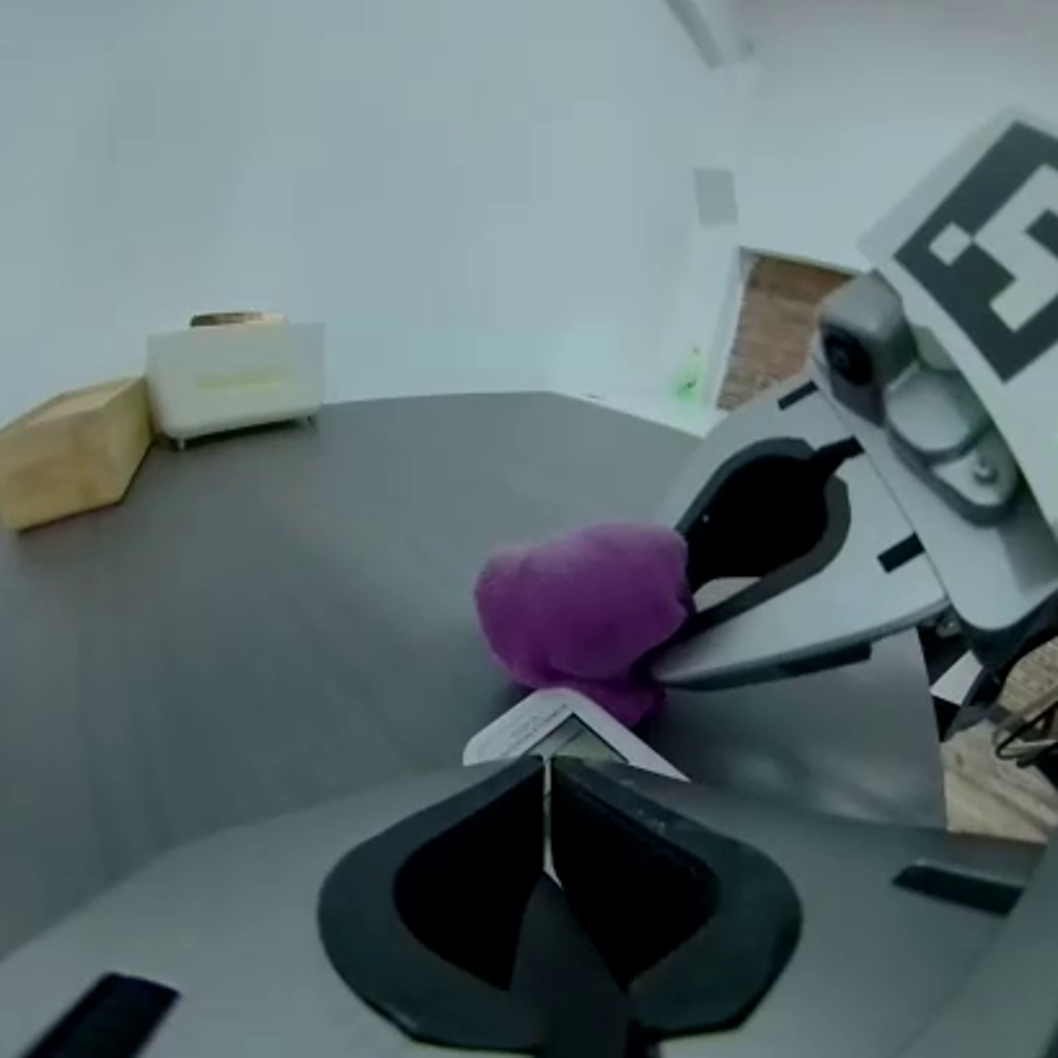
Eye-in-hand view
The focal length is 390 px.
will need to grip the cloth, how wide is it
=> 6.3 cm
Not the pixel distance, the real one: how far is the cloth @ column 583, row 609 from the remote @ column 578, row 733?
=> 4.7 cm
